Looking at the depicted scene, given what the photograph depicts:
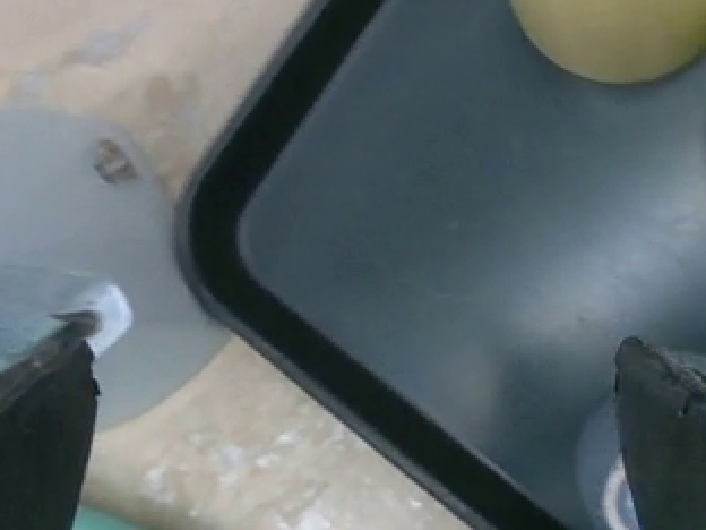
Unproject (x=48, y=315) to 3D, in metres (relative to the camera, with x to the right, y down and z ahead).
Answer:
(-0.097, 0.016, 0.314)

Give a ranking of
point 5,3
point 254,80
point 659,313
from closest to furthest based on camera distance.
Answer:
point 659,313
point 254,80
point 5,3

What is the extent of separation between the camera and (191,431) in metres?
0.383

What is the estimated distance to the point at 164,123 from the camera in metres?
0.394

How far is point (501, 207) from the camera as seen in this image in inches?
13.88

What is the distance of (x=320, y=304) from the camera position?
1.211 ft

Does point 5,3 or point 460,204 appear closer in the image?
point 460,204

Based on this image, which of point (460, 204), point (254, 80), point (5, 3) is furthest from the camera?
point (5, 3)

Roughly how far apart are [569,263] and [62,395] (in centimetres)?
24.5

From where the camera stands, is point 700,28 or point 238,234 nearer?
point 700,28

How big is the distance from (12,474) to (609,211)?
0.266 m

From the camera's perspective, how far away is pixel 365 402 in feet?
1.141

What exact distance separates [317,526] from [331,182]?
12.8 cm

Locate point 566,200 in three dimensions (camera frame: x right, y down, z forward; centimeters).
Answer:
(7.5, -2.3, 34.6)

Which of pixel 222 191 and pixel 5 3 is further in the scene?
pixel 5 3

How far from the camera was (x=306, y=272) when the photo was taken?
371 mm

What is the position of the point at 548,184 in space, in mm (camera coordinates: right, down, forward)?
(69, -29, 348)

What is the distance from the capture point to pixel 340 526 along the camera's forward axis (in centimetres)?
36.3

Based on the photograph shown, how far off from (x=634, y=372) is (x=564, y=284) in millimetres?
211

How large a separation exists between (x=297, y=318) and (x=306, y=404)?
1.27 inches

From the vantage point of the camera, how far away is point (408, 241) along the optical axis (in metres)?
0.361

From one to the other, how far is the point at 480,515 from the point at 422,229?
0.103m

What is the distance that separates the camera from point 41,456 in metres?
0.122
